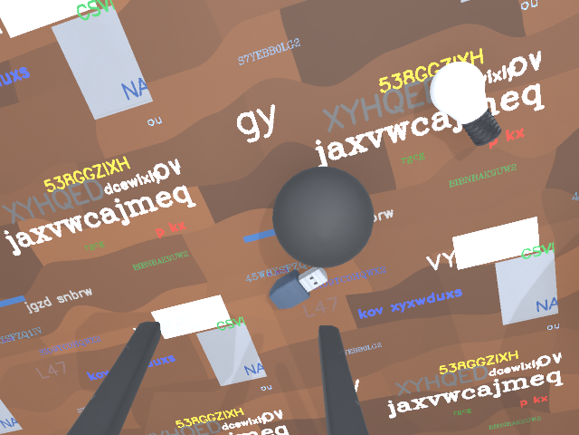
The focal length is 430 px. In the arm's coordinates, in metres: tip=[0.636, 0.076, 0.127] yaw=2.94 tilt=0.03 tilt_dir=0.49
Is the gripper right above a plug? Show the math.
Plug: pixel (296, 287)
Where the gripper would land: (263, 213)
Offset right in the image ~ 0.017 m
Offset up in the image ~ -0.034 m
Image right, in the arm's axes = (cos(yaw), sin(yaw)) = (cos(2.94), sin(2.94)) = (-0.980, 0.200)
Image up, in the arm's axes = (-sin(yaw), cos(yaw)) = (-0.200, -0.980)
Move = offset right * image right + offset up * image up = 0.017 * (-0.980, 0.200) + (-0.034) * (-0.200, -0.980) = (-0.010, 0.037) m
Target = tip + move = (0.636, 0.076) + (-0.010, 0.037) = (0.626, 0.113) m
Length of the move = sqrt((-0.010)**2 + 0.037**2) = 0.038 m
Lined up (within 0.02 m)? 0.038 >= 0.02, so no
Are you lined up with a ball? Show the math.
Ball: pixel (323, 217)
Where the gripper would land: (263, 213)
Offset right in the image ~ 0.026 m
Offset up in the image ~ 0.017 m
Image right, in the arm's axes = (cos(yaw), sin(yaw)) = (cos(2.94), sin(2.94)) = (-0.980, 0.200)
Image up, in the arm's axes = (-sin(yaw), cos(yaw)) = (-0.200, -0.980)
Move = offset right * image right + offset up * image up = 0.026 * (-0.980, 0.200) + 0.017 * (-0.200, -0.980) = (-0.029, -0.011) m
Target = tip + move = (0.636, 0.076) + (-0.029, -0.011) = (0.607, 0.065) m
Length of the move = sqrt((-0.029)**2 + (-0.011)**2) = 0.031 m
Lined up (within 0.02 m)? 0.031 >= 0.02, so no
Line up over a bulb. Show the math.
Bulb: pixel (465, 101)
Where the gripper would land: (263, 213)
Offset right in the image ~ 0.079 m
Offset up in the image ~ 0.058 m
Image right, in the arm's axes = (cos(yaw), sin(yaw)) = (cos(2.94), sin(2.94)) = (-0.980, 0.200)
Image up, in the arm's axes = (-sin(yaw), cos(yaw)) = (-0.200, -0.980)
Move = offset right * image right + offset up * image up = 0.079 * (-0.980, 0.200) + 0.058 * (-0.200, -0.980) = (-0.089, -0.041) m
Target = tip + move = (0.636, 0.076) + (-0.089, -0.041) = (0.547, 0.035) m
Length of the move = sqrt((-0.089)**2 + (-0.041)**2) = 0.098 m
Already lined up (within 0.02 m)? 0.098 >= 0.02, so no
